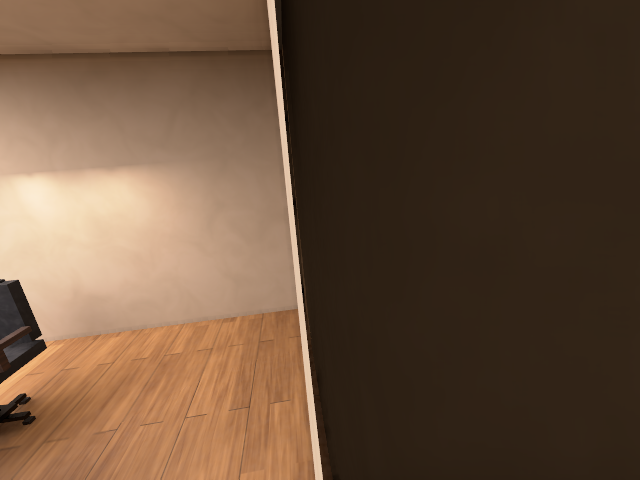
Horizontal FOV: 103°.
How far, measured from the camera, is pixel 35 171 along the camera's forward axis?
8.325 ft

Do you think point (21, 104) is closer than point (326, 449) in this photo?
No

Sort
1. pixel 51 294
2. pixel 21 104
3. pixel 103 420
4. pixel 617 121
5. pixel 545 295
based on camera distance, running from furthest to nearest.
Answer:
pixel 51 294
pixel 21 104
pixel 103 420
pixel 545 295
pixel 617 121

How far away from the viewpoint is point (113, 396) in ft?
7.154

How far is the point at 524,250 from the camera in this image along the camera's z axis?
4.40 inches

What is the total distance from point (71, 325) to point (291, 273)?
8.617 feet

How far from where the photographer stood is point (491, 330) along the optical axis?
136 mm

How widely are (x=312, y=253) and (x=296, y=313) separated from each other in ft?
7.006

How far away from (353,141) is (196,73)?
2894 millimetres

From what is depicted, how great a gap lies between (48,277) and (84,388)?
1.381 meters

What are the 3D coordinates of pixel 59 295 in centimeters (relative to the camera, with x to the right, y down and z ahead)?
(-293.8, 62.6, 288.6)

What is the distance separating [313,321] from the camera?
6.014 feet

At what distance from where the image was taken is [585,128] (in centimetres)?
8.5

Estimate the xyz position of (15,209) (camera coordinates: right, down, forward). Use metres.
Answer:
(-3.096, -0.310, 2.602)

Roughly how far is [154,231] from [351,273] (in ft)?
10.002

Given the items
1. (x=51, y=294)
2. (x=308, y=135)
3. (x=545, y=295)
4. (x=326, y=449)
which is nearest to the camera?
(x=545, y=295)

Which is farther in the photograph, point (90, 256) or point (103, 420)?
point (90, 256)

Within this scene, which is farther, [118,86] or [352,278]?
[118,86]

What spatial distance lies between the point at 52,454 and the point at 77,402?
461 millimetres

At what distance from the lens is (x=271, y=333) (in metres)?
2.872

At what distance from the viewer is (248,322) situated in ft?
10.205

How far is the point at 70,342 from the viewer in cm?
295.9

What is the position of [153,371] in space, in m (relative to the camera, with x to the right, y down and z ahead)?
(-1.581, 1.249, 2.430)
